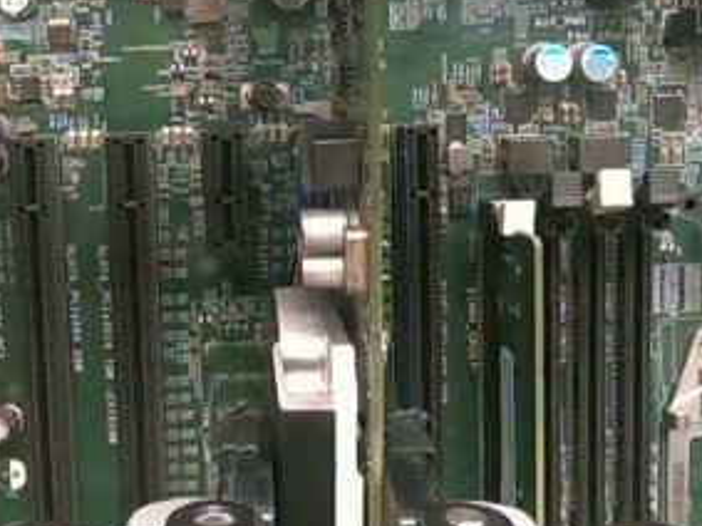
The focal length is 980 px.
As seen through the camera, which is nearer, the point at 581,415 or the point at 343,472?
the point at 343,472

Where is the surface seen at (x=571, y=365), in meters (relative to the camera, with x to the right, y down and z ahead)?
(0.049, 0.022, 0.226)

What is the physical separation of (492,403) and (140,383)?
7.8 cm

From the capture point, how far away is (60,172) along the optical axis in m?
0.20

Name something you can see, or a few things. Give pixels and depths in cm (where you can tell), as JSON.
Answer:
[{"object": "gpu", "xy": [321, 408]}, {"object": "motherboard", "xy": [95, 48], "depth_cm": 20.3}]

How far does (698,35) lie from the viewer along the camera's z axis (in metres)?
0.22

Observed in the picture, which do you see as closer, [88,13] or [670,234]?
[88,13]

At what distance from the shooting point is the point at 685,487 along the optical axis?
23.5 centimetres

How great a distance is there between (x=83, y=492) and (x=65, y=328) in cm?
3.8

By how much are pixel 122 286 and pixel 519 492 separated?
99 mm

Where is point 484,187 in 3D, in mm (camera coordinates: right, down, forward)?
(29, -17, 218)

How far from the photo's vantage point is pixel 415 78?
0.697ft

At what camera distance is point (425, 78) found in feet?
0.70

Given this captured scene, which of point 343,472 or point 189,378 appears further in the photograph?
point 189,378

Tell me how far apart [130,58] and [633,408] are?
0.448ft

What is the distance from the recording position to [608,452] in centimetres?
23.1

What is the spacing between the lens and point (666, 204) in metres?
0.20

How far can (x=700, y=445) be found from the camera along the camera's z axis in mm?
234
